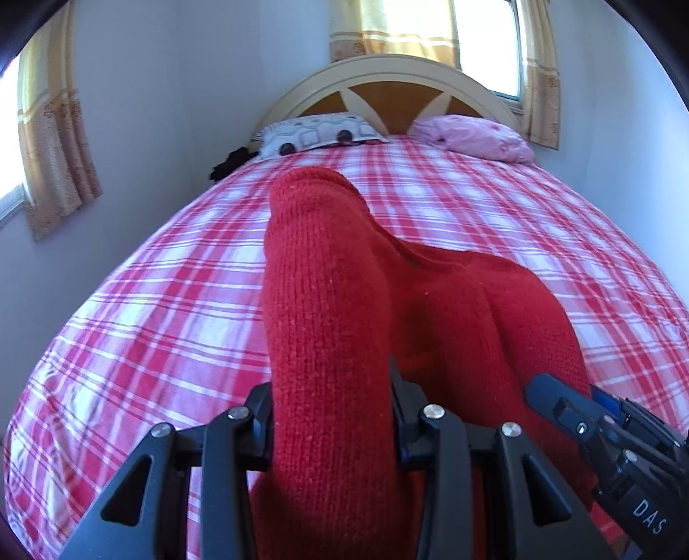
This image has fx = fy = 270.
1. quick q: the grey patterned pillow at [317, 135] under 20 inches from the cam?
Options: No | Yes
No
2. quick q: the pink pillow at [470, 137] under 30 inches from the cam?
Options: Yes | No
No
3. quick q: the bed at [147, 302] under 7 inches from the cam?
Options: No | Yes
No
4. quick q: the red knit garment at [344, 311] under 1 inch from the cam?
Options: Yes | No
No
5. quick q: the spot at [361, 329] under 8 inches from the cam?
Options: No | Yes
Yes
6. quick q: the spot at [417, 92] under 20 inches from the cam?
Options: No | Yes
No
